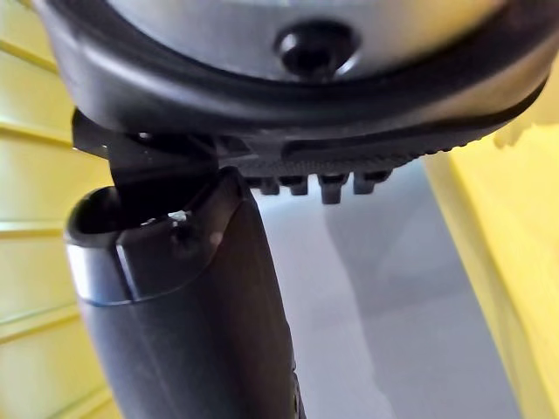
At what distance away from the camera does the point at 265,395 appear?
7.3 cm

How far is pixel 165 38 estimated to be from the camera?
0.161ft

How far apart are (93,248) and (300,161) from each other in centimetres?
5.6

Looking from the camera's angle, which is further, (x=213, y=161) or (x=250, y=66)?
(x=213, y=161)

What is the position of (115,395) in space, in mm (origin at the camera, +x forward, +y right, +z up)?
(67, -43, -47)

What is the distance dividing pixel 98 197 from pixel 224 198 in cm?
3.2

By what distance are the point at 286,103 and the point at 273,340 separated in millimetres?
64

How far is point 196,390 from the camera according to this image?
62 mm

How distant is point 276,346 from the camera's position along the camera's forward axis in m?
0.08

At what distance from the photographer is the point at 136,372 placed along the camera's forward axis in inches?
2.41

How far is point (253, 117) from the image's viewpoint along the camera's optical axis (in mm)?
54

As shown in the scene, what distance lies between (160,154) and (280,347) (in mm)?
65

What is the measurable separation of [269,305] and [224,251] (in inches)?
1.01

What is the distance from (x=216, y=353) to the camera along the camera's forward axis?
61 millimetres

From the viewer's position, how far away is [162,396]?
0.06 m

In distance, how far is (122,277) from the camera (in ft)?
0.18

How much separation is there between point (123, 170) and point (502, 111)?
9.3 cm

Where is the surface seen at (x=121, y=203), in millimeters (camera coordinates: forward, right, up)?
(68, -42, 2)

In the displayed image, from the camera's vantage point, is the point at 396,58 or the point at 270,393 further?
the point at 270,393

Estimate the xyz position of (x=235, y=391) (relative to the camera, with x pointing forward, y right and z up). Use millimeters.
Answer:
(66, -12, -44)

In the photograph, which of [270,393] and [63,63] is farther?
[270,393]
